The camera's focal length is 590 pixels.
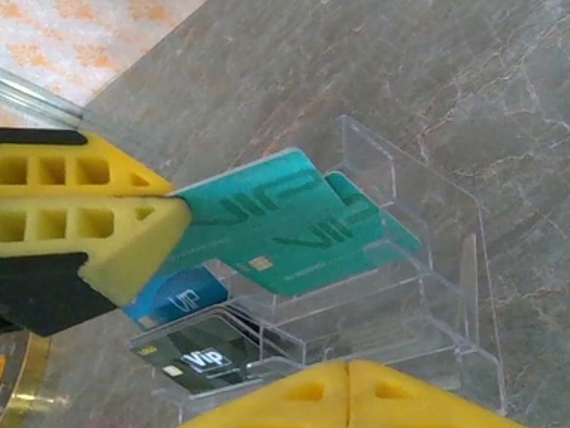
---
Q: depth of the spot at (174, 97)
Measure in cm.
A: 63.7
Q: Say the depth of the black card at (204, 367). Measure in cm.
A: 33.1
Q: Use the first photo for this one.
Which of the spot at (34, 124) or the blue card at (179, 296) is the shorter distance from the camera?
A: blue card at (179, 296)
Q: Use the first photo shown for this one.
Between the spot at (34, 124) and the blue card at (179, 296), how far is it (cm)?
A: 70.1
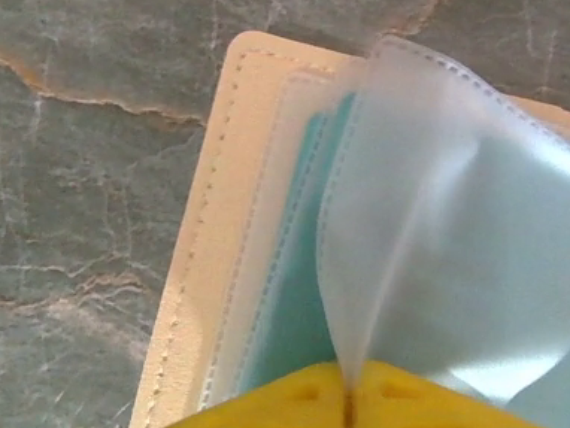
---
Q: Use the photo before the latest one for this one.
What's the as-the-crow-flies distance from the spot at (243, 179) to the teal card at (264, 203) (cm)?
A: 1.6
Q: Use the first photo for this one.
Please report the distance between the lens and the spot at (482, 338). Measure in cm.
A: 25.8
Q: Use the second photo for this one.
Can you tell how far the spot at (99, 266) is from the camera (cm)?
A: 11.4
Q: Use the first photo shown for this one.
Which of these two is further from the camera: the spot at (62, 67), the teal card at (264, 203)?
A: spot at (62, 67)
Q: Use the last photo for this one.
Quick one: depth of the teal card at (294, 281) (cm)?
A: 10.5
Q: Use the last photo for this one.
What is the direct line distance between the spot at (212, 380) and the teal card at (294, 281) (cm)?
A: 2.3
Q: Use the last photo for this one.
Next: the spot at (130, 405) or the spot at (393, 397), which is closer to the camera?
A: spot at (393, 397)
